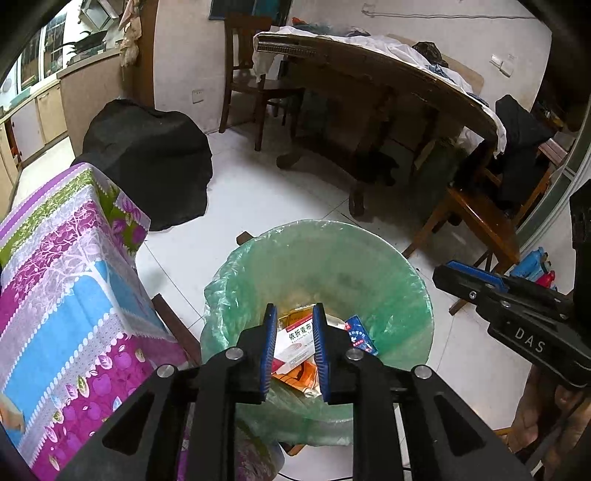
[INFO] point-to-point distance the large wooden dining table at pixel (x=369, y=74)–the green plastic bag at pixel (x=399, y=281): 534 millimeters.
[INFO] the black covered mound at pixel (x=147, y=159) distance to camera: 787 millimeters.
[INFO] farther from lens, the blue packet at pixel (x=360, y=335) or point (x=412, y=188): Point (x=412, y=188).
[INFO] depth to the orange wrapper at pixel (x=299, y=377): 271 millimeters.
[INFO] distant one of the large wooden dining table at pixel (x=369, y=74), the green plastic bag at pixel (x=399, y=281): The large wooden dining table.
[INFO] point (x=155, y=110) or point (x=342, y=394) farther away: Point (x=155, y=110).
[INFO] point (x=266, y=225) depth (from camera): 963 millimeters.
